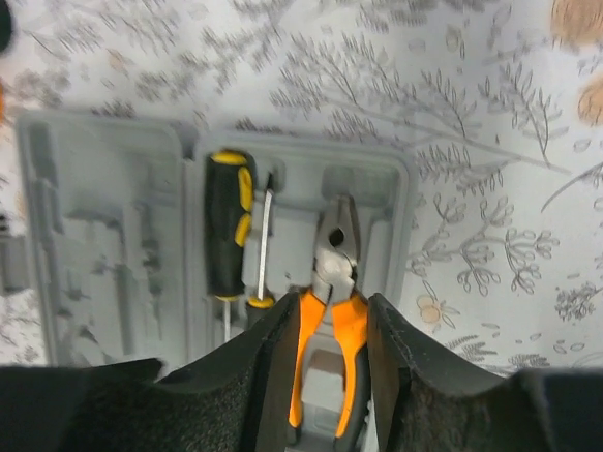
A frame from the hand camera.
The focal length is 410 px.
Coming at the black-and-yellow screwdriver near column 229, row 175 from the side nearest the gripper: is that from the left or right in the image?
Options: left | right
right
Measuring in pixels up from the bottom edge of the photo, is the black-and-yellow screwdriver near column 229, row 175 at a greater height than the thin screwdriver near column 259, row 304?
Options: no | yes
yes
